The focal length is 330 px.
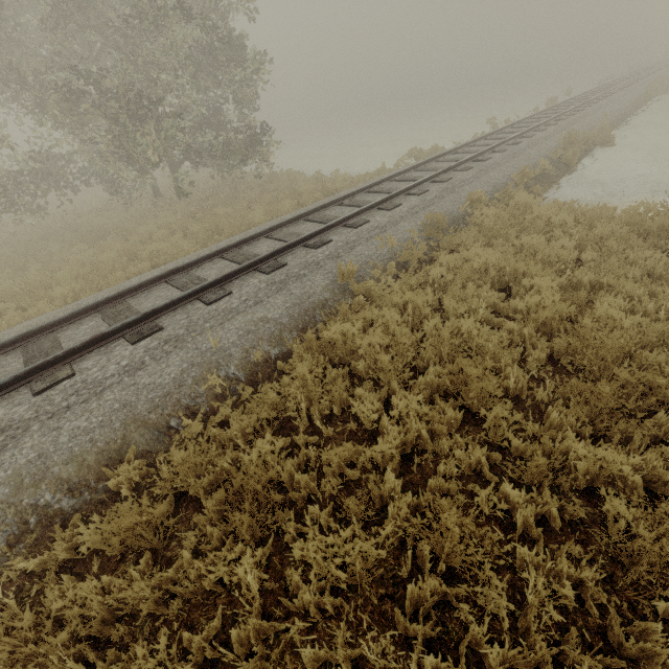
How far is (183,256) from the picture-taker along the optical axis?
9.91 metres

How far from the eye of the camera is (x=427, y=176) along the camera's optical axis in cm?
1064

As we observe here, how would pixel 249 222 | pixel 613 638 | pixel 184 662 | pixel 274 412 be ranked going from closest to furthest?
pixel 613 638
pixel 184 662
pixel 274 412
pixel 249 222

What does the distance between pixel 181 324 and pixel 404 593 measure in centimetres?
499

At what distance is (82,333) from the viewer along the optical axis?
6102 mm

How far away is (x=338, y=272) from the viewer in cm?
634

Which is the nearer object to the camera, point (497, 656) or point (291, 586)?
point (497, 656)

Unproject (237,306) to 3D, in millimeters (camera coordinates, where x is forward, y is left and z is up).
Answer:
(6160, 1781, 510)

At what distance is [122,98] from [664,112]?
1138 inches

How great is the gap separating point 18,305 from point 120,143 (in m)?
6.69

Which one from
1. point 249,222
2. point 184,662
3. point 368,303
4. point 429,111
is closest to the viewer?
point 184,662

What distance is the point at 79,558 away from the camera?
348 centimetres

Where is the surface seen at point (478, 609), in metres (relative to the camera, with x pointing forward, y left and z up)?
(2.67, -1.15, -2.20)

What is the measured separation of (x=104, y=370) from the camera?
5.05 m

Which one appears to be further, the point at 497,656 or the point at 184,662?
the point at 184,662

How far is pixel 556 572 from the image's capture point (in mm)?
2635

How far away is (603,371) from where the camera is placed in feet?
13.4

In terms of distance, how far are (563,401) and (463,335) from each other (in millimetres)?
1566

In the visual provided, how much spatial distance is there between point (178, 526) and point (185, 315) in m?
3.58

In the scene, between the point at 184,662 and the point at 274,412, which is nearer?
the point at 184,662

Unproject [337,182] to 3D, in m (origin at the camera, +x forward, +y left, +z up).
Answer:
(13.14, -0.10, 5.97)

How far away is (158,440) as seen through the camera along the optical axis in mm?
4352

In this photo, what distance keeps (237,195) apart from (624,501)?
49.7 ft
